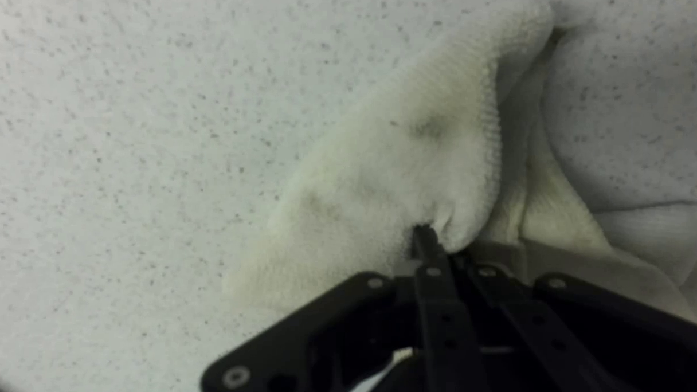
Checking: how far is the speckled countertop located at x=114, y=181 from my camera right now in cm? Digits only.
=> 19.1
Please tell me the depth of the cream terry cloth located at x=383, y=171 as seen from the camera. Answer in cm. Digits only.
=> 15.3
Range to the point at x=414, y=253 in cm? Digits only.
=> 15.9
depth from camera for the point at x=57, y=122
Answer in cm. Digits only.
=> 18.3
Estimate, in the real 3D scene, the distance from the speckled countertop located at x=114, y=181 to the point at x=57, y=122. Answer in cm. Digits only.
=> 3.3
